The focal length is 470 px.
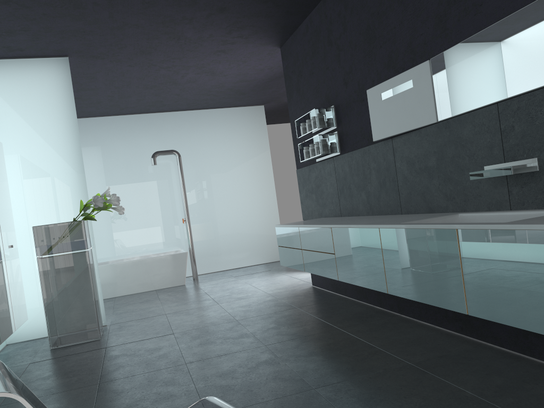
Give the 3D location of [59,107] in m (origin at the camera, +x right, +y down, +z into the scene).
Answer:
(-2.92, -1.47, 6.47)

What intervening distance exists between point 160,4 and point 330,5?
199 centimetres

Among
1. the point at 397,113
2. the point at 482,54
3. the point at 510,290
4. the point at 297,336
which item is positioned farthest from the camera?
the point at 297,336

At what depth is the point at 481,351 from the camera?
145 inches

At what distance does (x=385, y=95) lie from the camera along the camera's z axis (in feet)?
15.0

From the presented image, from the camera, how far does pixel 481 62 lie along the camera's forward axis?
3.44 meters

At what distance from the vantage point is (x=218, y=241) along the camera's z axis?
1094 centimetres

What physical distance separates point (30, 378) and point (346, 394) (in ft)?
10.5

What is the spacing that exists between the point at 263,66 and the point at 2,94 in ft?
13.4

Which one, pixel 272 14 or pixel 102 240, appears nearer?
pixel 272 14

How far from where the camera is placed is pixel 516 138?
325cm

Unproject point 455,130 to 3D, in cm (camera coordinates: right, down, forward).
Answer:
(149, -68, 383)

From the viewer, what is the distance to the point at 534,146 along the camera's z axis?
3.12 metres

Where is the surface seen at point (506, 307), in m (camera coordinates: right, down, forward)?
(1.28, 0.51, 2.57)

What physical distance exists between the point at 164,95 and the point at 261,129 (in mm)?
2764

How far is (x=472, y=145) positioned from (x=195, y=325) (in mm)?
3836

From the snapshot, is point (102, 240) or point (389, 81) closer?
point (389, 81)

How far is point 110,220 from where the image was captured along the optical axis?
10263 mm

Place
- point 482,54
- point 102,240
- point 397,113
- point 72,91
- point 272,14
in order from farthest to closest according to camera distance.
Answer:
point 102,240 > point 72,91 > point 272,14 > point 397,113 > point 482,54

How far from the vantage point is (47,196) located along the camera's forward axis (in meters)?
6.40

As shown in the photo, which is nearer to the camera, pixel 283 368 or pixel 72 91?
pixel 283 368

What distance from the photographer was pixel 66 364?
4.92 metres

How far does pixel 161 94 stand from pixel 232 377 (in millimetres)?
6699
